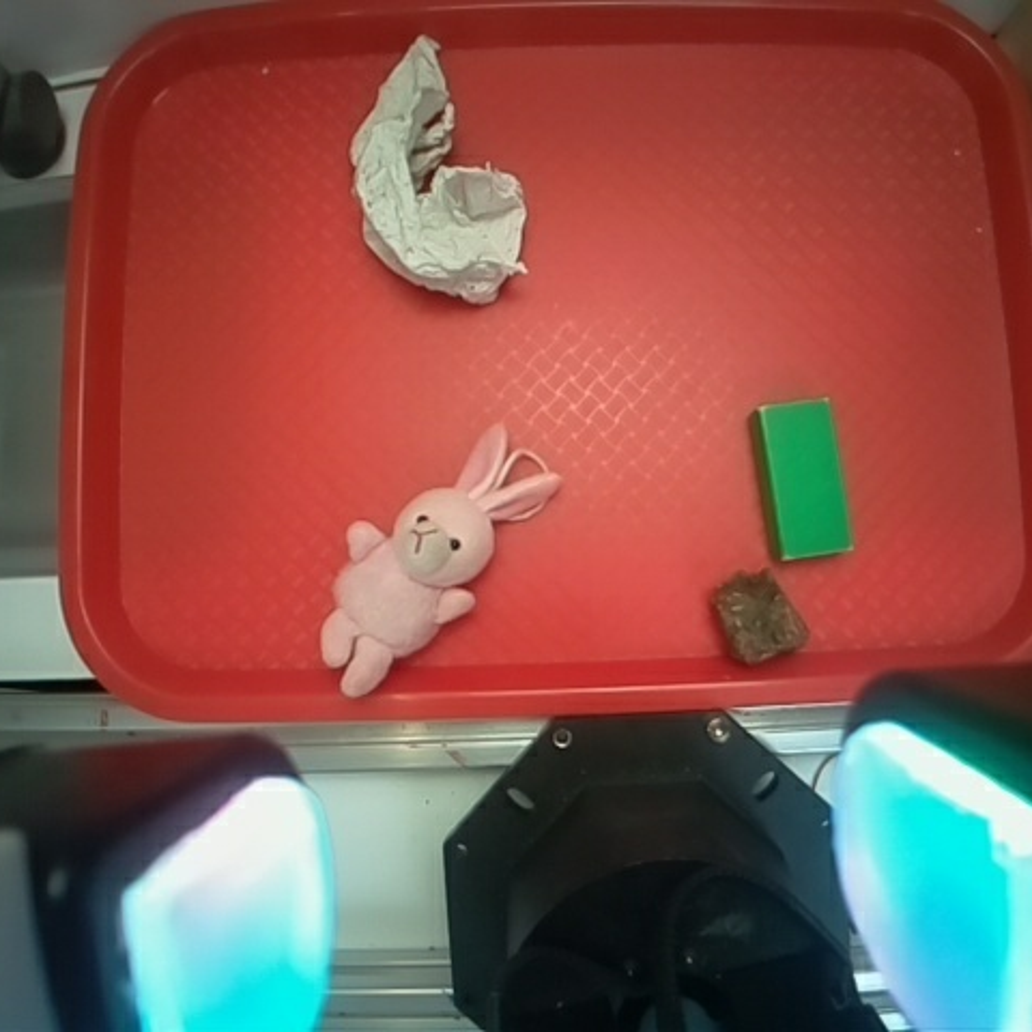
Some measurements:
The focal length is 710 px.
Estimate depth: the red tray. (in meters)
0.274
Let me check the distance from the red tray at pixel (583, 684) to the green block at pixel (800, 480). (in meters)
0.116
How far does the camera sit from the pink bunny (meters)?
0.256
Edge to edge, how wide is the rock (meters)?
0.028
